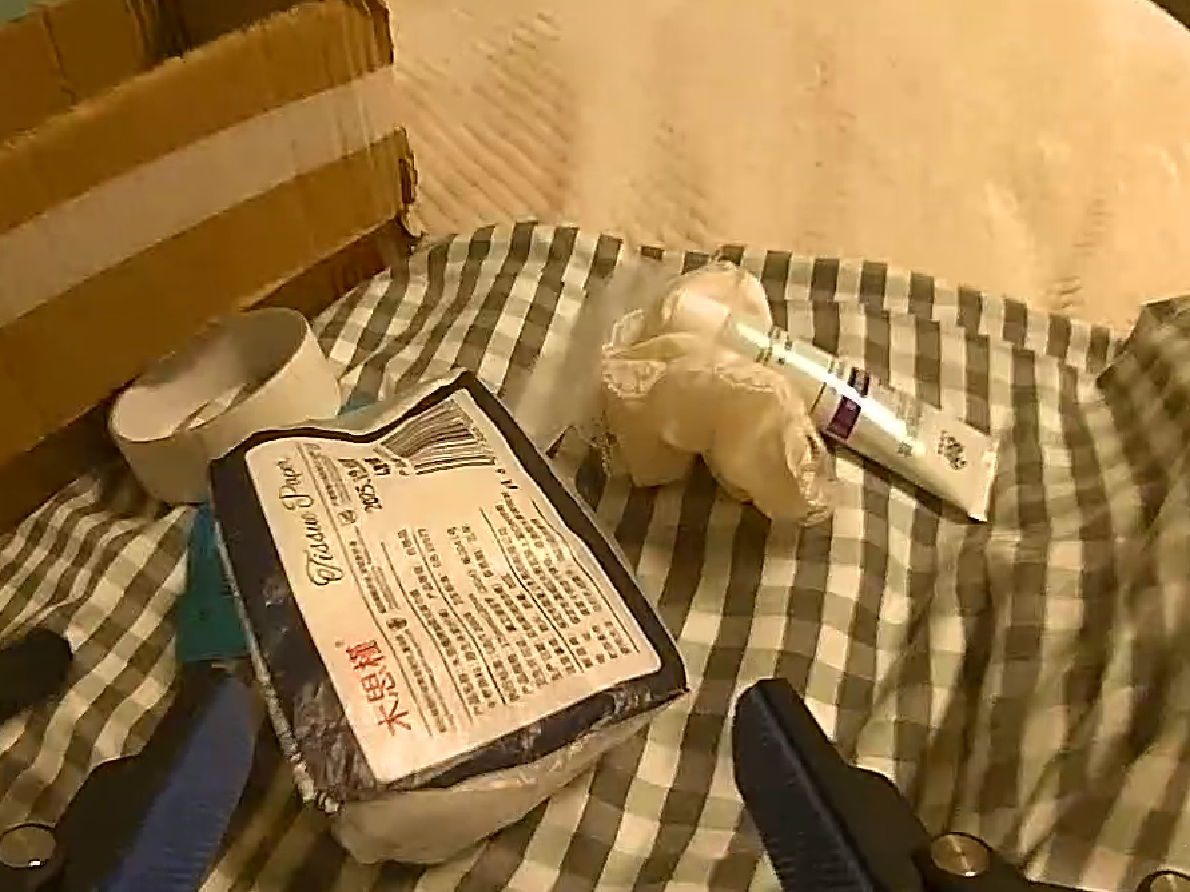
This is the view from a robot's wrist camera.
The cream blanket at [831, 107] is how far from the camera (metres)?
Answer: 0.367 m
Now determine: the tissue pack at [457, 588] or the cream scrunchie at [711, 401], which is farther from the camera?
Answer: The cream scrunchie
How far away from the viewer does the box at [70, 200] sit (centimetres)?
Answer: 24.0 cm
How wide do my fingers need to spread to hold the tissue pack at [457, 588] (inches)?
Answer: 3.3 in
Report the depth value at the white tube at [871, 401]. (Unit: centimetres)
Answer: 23.0 cm
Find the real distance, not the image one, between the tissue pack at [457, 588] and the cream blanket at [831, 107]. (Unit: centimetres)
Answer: 33.5 cm
